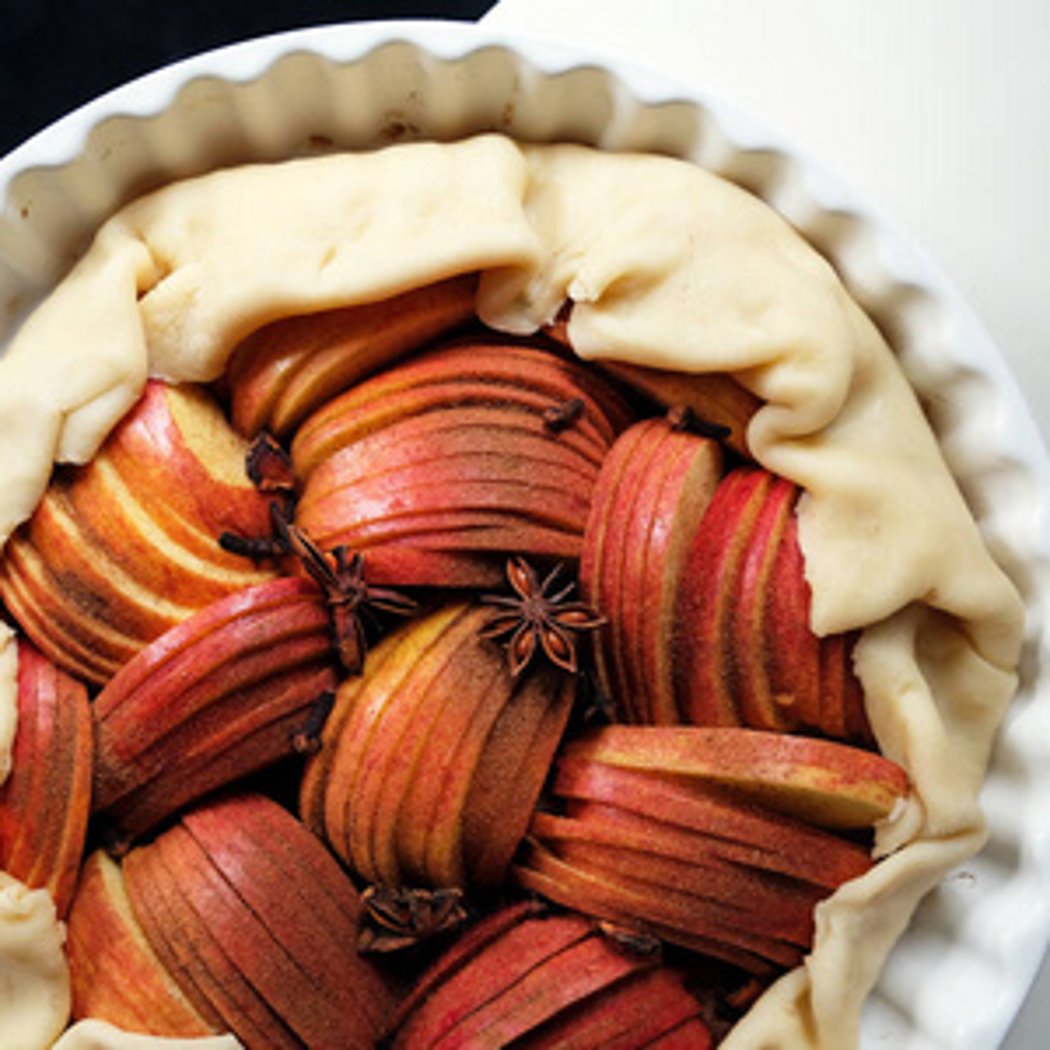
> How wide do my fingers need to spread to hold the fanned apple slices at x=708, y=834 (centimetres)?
My estimate is 5 cm.
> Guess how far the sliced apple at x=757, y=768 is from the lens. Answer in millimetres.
It's about 377 mm away.
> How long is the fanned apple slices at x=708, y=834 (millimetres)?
Approximately 73 mm.
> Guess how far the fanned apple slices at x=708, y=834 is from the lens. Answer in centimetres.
About 38 cm from the camera.
